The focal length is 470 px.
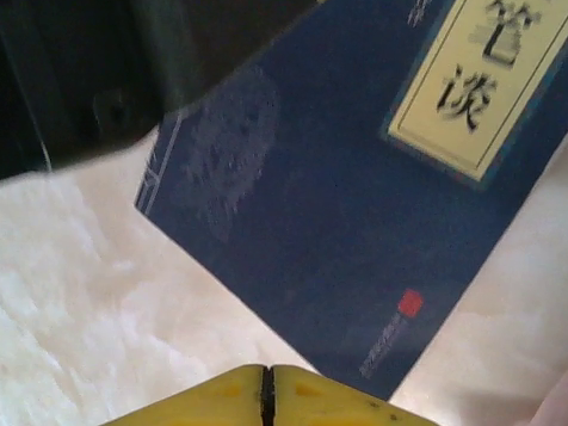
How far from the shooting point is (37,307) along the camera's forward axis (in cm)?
25.7

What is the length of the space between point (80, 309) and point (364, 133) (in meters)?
0.176

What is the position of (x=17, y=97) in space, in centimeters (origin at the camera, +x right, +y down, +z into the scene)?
(-3.8, -1.6, 6.5)

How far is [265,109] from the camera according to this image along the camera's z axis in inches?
6.48

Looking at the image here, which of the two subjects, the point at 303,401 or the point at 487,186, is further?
the point at 487,186

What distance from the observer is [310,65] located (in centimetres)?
15.4

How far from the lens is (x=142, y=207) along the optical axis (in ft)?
0.663

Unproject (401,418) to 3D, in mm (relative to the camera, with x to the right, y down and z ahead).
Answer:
(17, 30, 70)

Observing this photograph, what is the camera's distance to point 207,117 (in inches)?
6.98

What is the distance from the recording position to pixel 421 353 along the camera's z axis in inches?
5.53

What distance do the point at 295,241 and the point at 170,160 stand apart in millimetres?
65

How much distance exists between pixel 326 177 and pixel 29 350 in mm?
217

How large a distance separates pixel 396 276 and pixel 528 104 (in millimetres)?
59

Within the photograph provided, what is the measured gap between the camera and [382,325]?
0.147 metres

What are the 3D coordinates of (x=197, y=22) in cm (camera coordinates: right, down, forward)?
(-1.3, -2.9, 7.1)

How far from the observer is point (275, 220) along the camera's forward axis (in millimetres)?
166

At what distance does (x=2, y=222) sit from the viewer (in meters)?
0.266

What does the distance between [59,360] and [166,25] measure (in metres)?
0.238

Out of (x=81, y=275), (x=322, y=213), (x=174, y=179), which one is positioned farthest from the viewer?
(x=81, y=275)

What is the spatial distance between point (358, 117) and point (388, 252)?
4.3 cm

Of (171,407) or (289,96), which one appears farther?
(289,96)

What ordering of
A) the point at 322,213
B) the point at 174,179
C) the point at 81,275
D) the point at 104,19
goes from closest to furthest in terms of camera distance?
the point at 104,19 < the point at 322,213 < the point at 174,179 < the point at 81,275

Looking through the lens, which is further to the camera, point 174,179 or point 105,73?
point 174,179
